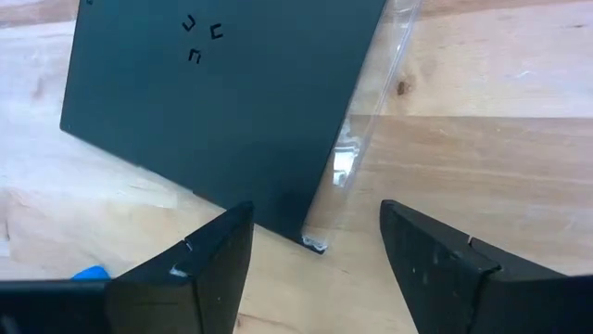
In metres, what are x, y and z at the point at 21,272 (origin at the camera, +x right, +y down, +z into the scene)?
(-0.175, 0.067, 0.191)

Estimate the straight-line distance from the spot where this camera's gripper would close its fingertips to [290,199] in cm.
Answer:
2.5

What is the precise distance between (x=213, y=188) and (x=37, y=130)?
0.114 m

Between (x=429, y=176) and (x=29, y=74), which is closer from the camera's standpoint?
(x=429, y=176)

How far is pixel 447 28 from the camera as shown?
104mm

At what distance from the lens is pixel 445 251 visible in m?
0.070

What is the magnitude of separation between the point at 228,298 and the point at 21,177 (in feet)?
0.582

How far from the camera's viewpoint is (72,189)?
0.547 ft

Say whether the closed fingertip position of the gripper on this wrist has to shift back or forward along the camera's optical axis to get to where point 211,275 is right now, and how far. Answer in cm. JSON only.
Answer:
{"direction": "back", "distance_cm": 4.3}

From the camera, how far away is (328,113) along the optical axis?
120mm

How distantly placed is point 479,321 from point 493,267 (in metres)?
0.011

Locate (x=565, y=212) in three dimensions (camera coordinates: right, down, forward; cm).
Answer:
(9.3, 1.6, 10.3)

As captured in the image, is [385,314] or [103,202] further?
[103,202]

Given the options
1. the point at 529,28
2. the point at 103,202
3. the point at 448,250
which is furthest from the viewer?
the point at 103,202

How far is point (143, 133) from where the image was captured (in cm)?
14.7

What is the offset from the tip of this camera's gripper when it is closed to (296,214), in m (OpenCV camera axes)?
(-0.010, 0.002, 0.021)

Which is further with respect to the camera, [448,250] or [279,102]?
[279,102]

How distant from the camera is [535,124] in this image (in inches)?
3.98

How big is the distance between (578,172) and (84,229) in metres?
0.227

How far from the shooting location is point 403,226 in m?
0.088

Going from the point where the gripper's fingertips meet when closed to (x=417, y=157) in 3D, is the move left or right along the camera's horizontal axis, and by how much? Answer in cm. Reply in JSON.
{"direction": "right", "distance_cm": 3.5}

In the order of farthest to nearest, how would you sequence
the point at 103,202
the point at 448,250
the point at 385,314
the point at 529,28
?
the point at 103,202
the point at 385,314
the point at 529,28
the point at 448,250

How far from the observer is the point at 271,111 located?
12.7 cm

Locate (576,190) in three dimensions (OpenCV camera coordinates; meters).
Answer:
(0.095, 0.008, 0.101)

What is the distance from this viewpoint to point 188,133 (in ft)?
0.457

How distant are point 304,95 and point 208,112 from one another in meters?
0.044

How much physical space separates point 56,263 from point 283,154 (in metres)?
0.161
